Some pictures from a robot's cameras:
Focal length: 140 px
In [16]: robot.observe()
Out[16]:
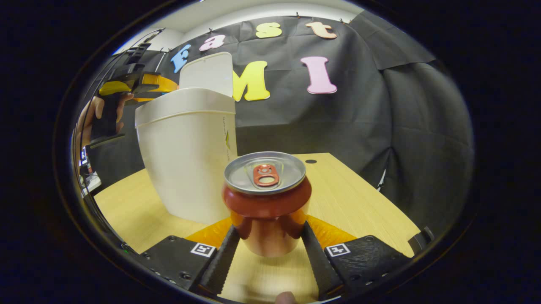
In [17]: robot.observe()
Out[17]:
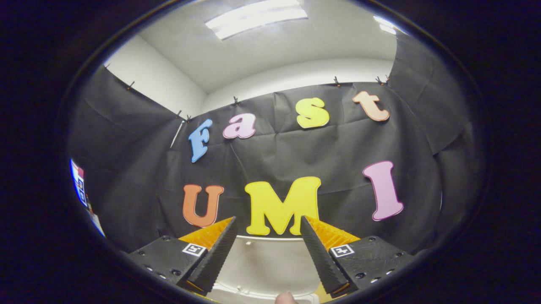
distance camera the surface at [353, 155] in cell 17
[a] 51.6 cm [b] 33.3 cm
[a]
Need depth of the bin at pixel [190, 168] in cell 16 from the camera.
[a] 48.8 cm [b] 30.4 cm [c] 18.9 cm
[c]
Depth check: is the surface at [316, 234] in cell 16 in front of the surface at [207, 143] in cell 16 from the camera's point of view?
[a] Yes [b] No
[a]
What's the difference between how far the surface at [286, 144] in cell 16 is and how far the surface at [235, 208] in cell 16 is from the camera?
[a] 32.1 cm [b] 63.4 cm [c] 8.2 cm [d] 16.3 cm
[b]
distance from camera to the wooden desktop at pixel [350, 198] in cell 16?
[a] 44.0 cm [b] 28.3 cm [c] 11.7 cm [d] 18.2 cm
[b]
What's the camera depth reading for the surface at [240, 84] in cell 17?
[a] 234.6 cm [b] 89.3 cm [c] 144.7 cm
[c]
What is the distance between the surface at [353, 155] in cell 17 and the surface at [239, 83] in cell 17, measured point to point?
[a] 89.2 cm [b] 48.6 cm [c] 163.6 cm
[c]
